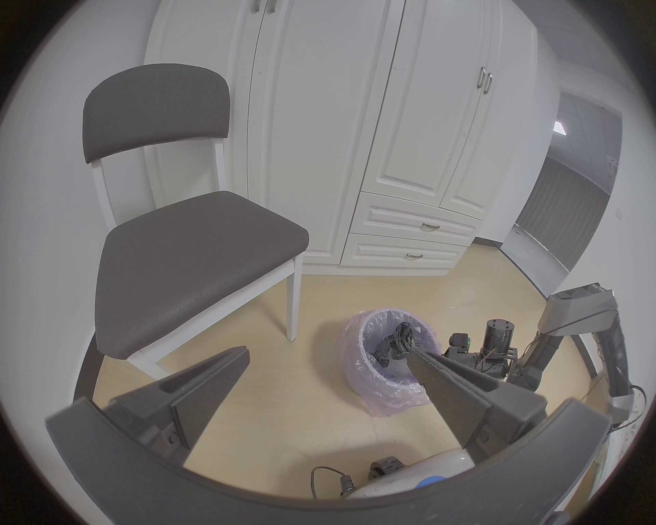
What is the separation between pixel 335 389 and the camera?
19.49 inches

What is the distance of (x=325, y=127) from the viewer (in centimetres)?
46.3

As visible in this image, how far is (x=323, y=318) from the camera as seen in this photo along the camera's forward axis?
27.73 inches

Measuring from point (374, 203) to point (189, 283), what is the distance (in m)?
0.65

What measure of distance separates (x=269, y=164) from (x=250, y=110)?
7.05 inches

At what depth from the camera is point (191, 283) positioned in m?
0.20

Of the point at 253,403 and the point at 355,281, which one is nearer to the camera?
the point at 253,403

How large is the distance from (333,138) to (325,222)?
0.31 metres

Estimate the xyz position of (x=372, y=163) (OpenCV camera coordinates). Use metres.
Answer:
(0.156, -0.349, 0.557)

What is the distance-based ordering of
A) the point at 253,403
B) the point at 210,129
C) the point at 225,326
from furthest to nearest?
the point at 225,326
the point at 253,403
the point at 210,129

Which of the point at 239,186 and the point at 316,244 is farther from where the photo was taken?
the point at 316,244

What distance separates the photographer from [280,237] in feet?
1.05

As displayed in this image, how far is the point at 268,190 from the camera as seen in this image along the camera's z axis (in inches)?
22.50

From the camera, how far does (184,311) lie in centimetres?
17.7

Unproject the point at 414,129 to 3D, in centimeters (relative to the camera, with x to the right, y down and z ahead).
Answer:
(30.1, -46.7, 48.3)

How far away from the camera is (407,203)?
2.229 ft

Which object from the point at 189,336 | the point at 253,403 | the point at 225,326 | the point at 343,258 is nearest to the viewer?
the point at 189,336

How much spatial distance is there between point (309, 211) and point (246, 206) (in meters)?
0.29

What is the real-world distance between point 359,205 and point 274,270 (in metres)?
0.47

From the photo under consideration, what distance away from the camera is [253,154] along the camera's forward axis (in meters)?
0.48

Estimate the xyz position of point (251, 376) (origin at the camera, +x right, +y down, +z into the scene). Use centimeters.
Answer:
(-24.4, 36.1, 47.8)

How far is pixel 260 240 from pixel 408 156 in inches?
23.47

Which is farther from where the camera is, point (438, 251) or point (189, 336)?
point (438, 251)
